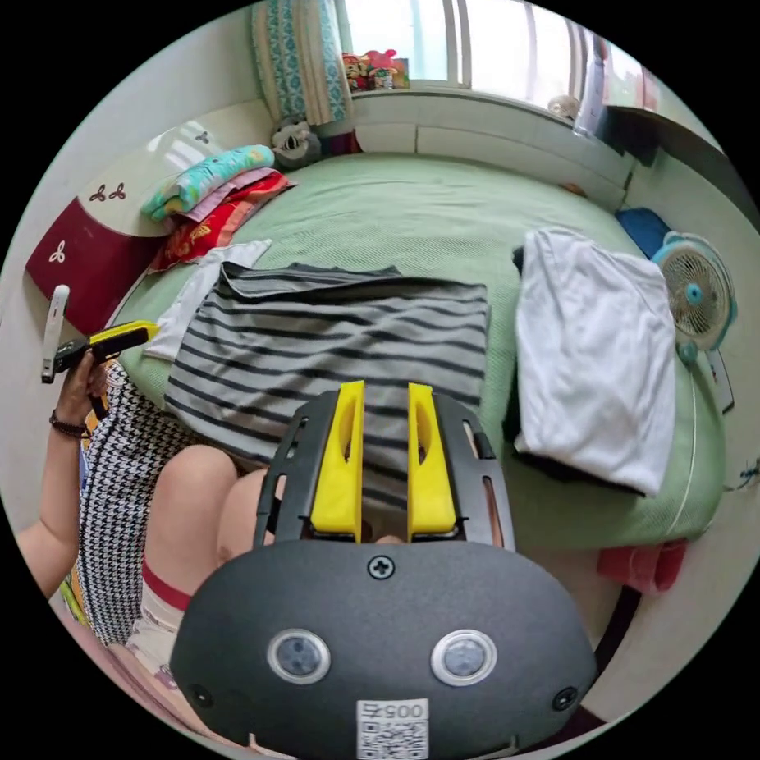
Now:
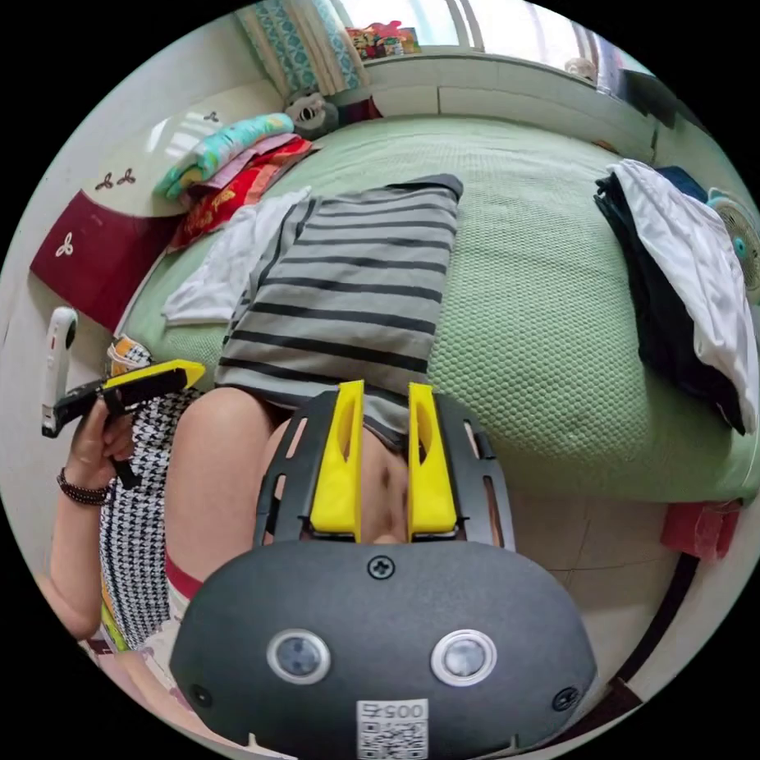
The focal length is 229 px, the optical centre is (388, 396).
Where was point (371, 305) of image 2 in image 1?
[283, 380]
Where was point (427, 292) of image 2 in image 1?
[321, 373]
